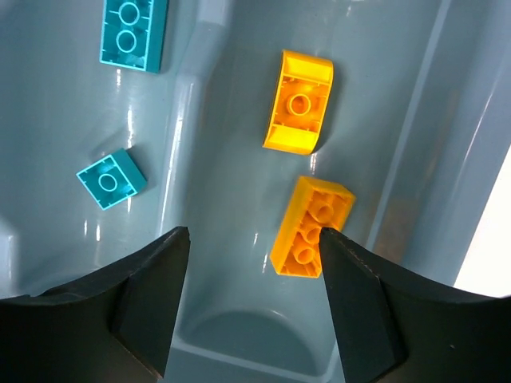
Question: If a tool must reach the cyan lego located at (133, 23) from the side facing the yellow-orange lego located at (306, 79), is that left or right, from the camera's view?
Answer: right

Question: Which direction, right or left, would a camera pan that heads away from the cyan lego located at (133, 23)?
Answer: right

